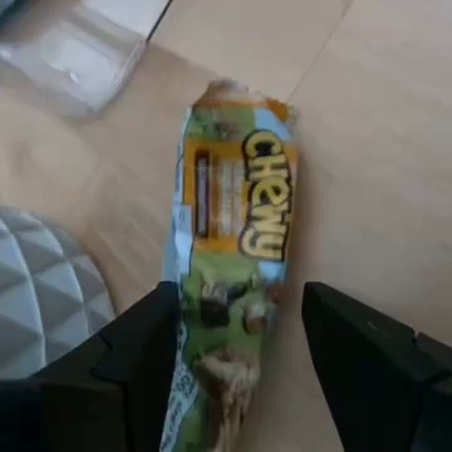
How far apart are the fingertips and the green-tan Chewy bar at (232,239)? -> Something like 1.6 cm.
